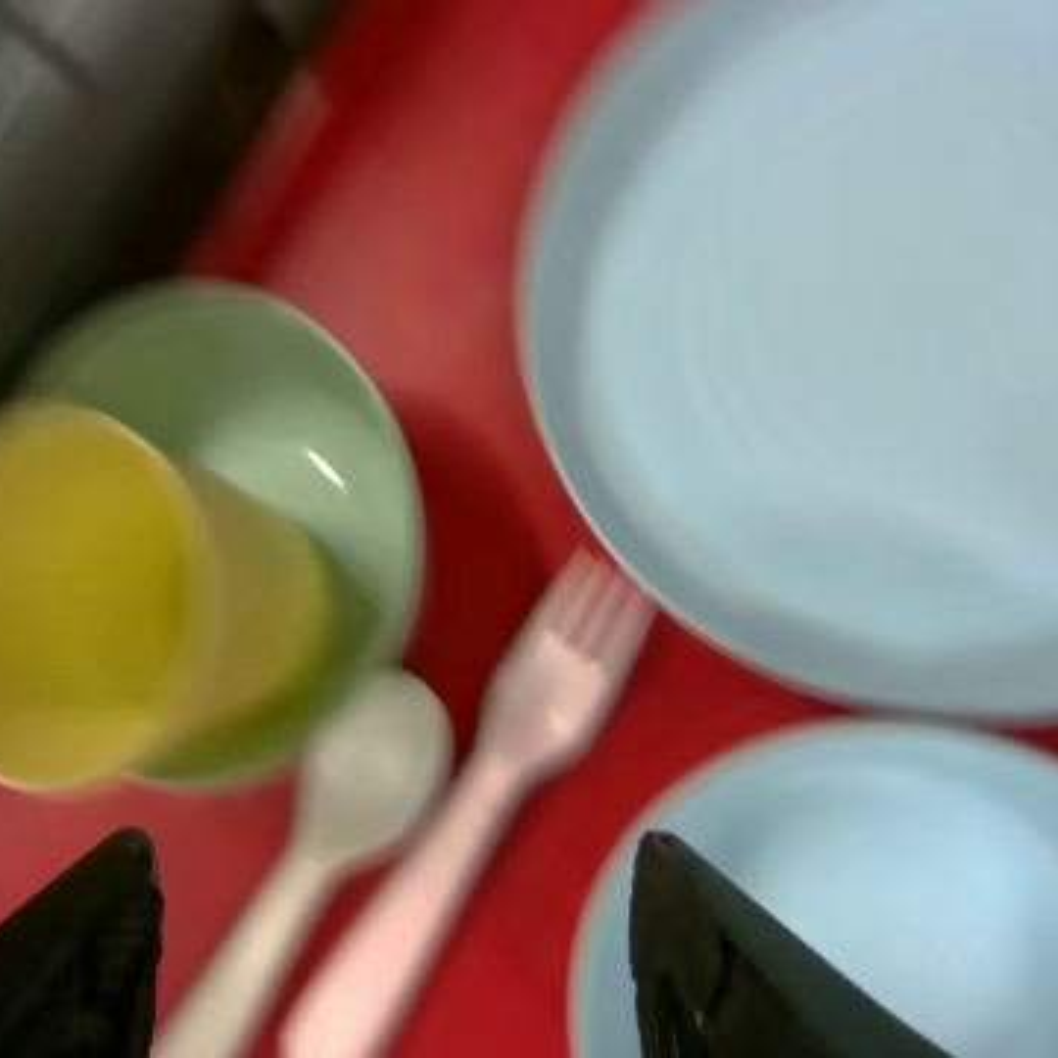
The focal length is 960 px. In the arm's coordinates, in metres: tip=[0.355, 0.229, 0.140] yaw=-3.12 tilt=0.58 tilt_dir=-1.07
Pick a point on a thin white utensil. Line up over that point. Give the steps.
Thin white utensil: pixel (574, 650)
Going straight down, the gripper lands at: (566, 713)
Error right in the picture ≈ 0.002 m
Error up in the picture ≈ 0.016 m
Picture right, in the arm's axes = (cos(yaw), sin(yaw)) = (cos(-3.12), sin(-3.12)) = (-1.000, -0.022)
Picture up, in the arm's axes = (-sin(yaw), cos(yaw)) = (0.022, -1.000)
Move = error right × picture right + error up × picture up = 0.002 × (-1.000, -0.022) + 0.016 × (0.022, -1.000) = (-0.002, -0.016) m
Target = tip + move = (0.355, 0.229) + (-0.002, -0.016) = (0.353, 0.213) m
Distance to move = √((-0.002)² + (-0.016)²) = 0.016 m
Already lined up (within 0.02 m)? 0.016 < 0.02, so yes
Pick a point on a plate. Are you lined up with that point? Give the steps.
Plate: pixel (936, 268)
Going straight down, the gripper lands at: (566, 713)
Error right in the picture ≈ 0.085 m
Error up in the picture ≈ 0.105 m
Picture right, in the arm's axes = (cos(yaw), sin(yaw)) = (cos(-3.12), sin(-3.12)) = (-1.000, -0.022)
Picture up, in the arm's axes = (-sin(yaw), cos(yaw)) = (0.022, -1.000)
Move = error right × picture right + error up × picture up = 0.085 × (-1.000, -0.022) + 0.105 × (0.022, -1.000) = (-0.083, -0.107) m
Target = tip + move = (0.355, 0.229) + (-0.083, -0.107) = (0.272, 0.122) m
Distance to move = √((-0.083)² + (-0.107)²) = 0.135 m
Lined up (within 0.02 m)? 0.135 ≥ 0.02, so no
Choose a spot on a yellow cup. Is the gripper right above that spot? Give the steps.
Yellow cup: pixel (104, 592)
Going straight down, the gripper lands at: (566, 713)
Error right in the picture ≈ -0.106 m
Error up in the picture ≈ 0.029 m
Picture right, in the arm's axes = (cos(yaw), sin(yaw)) = (cos(-3.12), sin(-3.12)) = (-1.000, -0.022)
Picture up, in the arm's axes = (-sin(yaw), cos(yaw)) = (0.022, -1.000)
Move = error right × picture right + error up × picture up = -0.106 × (-1.000, -0.022) + 0.029 × (0.022, -1.000) = (0.107, -0.027) m
Target = tip + move = (0.355, 0.229) + (0.107, -0.027) = (0.462, 0.202) m
Distance to move = √(0.107² + (-0.027)²) = 0.110 m
Lined up (within 0.02 m)? 0.110 ≥ 0.02, so no
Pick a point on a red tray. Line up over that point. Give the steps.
Red tray: pixel (365, 224)
Going straight down, the gripper lands at: (566, 713)
Error right in the picture ≈ -0.056 m
Error up in the picture ≈ 0.133 m
Picture right, in the arm's axes = (cos(yaw), sin(yaw)) = (cos(-3.12), sin(-3.12)) = (-1.000, -0.022)
Picture up, in the arm's axes = (-sin(yaw), cos(yaw)) = (0.022, -1.000)
Move = error right × picture right + error up × picture up = -0.056 × (-1.000, -0.022) + 0.133 × (0.022, -1.000) = (0.059, -0.132) m
Target = tip + move = (0.355, 0.229) + (0.059, -0.132) = (0.414, 0.097) m
Distance to move = √(0.059² + (-0.132)²) = 0.145 m
Already lined up (within 0.02 m)? 0.145 ≥ 0.02, so no
